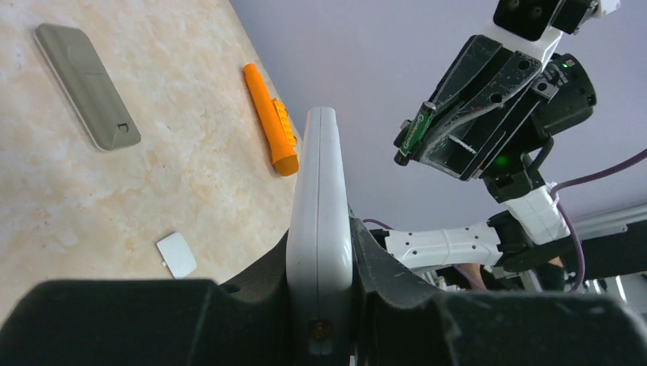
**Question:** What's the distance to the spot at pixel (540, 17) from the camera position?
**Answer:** Roughly 24.2 centimeters.

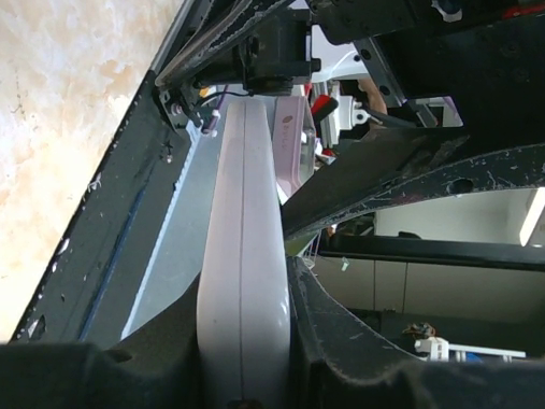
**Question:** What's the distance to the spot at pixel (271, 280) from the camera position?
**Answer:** Roughly 8.6 centimeters.

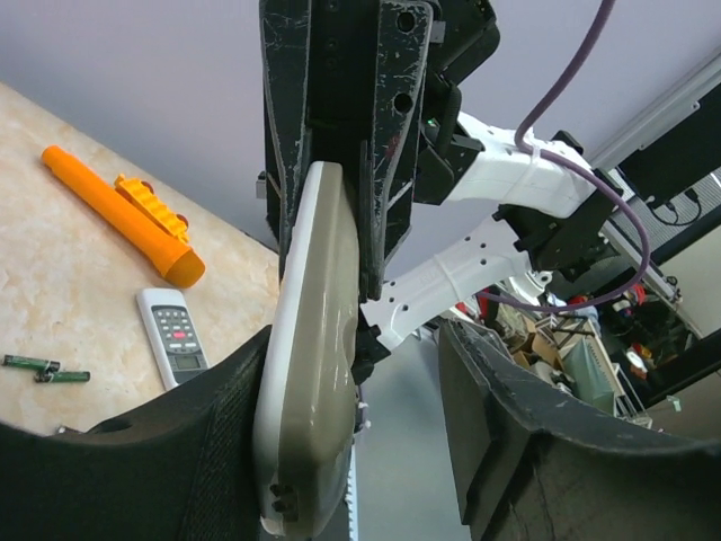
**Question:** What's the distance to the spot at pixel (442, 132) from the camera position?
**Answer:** Roughly 33.3 centimeters.

